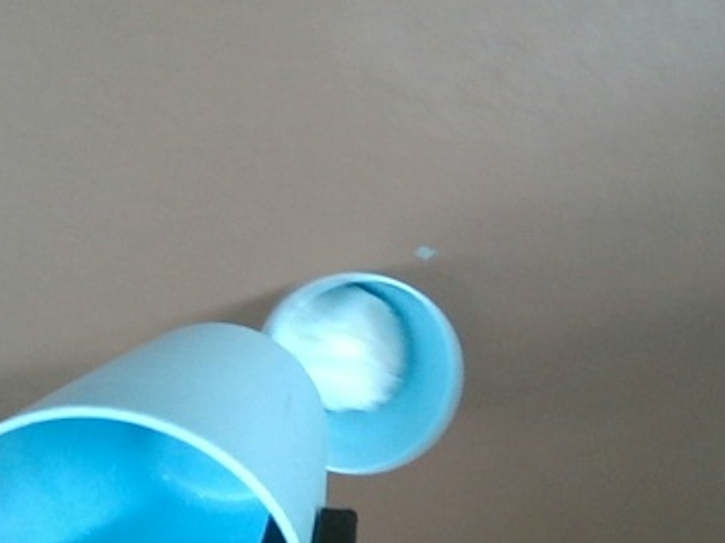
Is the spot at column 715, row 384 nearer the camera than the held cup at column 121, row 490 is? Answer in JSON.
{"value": false}
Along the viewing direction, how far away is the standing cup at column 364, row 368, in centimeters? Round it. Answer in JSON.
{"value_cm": 36}
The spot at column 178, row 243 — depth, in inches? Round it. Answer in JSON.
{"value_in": 14}
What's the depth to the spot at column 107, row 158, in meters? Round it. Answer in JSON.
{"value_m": 0.35}
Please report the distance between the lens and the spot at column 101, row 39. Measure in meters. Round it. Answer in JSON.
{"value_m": 0.34}
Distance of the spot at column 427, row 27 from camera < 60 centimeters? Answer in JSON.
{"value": true}
